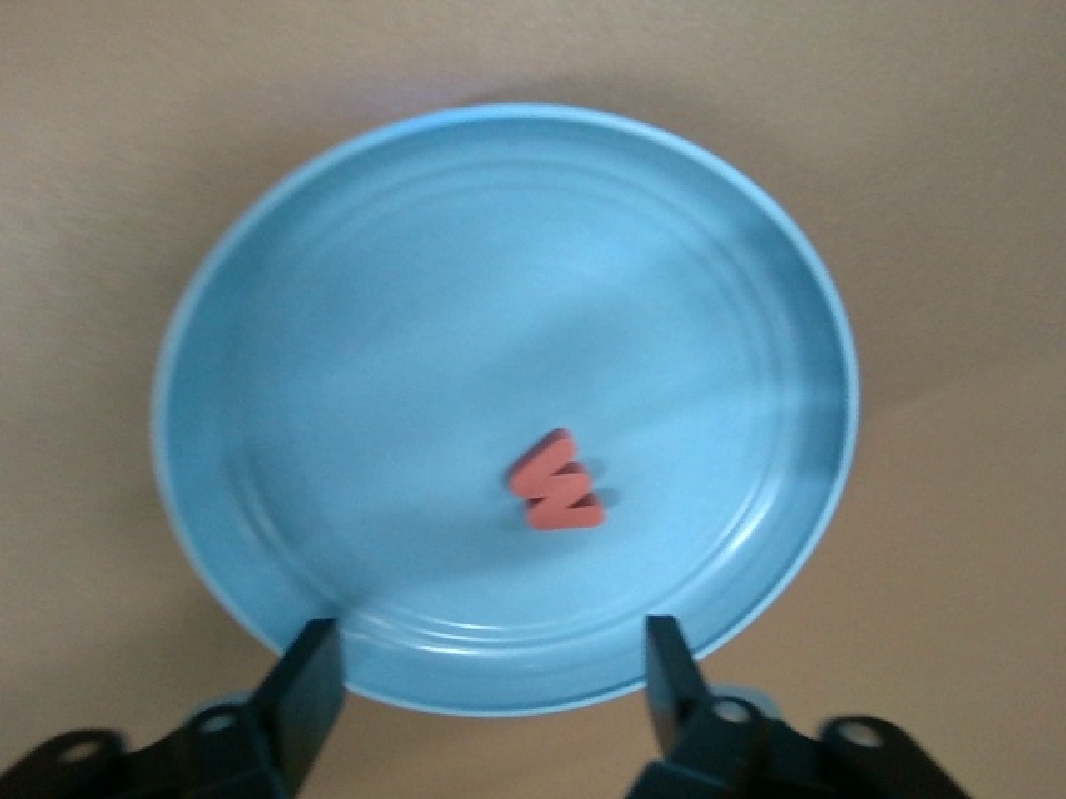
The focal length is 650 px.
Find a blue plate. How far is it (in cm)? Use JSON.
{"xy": [483, 278], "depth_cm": 17.9}
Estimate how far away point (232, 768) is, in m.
0.094
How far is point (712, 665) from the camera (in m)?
0.262
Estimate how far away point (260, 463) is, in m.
0.192
